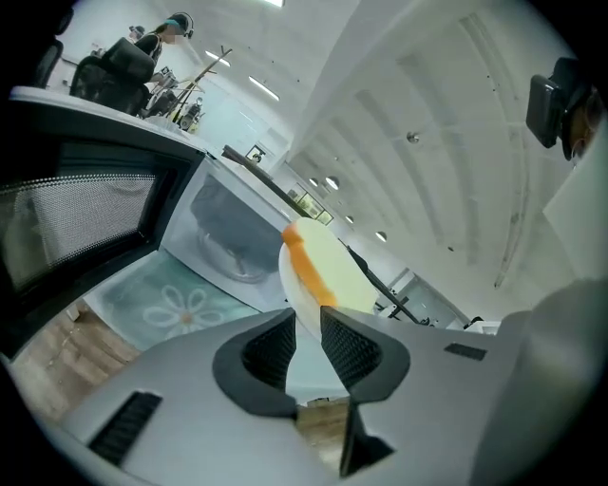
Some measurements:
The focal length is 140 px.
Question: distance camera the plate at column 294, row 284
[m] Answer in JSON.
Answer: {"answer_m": 0.13}

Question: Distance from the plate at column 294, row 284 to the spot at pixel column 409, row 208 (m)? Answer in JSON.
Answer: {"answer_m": 4.98}

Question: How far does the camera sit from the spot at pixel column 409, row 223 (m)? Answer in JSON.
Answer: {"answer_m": 4.32}

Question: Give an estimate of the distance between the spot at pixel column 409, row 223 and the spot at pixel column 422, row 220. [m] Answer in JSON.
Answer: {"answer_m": 0.57}

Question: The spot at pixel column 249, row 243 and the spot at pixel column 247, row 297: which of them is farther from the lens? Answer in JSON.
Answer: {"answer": "spot at pixel column 249, row 243"}

